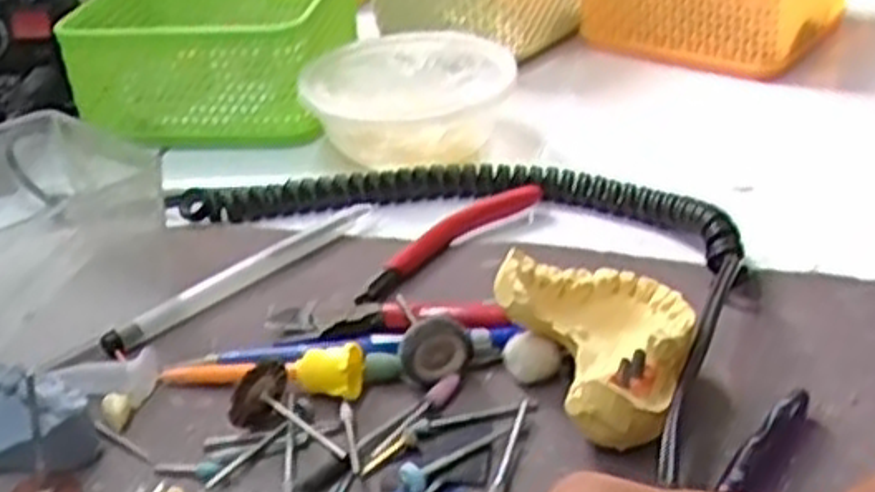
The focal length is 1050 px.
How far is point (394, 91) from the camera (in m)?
0.505
